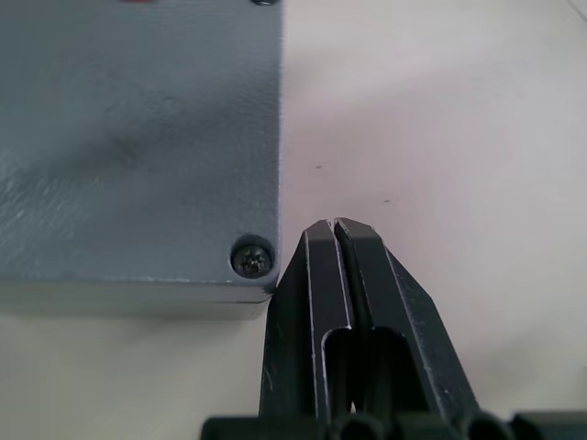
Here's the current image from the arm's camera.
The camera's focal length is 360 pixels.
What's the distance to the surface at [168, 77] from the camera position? about 77 mm
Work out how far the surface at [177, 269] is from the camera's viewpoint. about 66 mm
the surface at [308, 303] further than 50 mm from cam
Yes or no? yes
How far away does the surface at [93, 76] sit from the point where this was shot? about 75 mm
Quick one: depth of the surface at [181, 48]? about 80 mm
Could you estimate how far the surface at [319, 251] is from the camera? about 78 mm
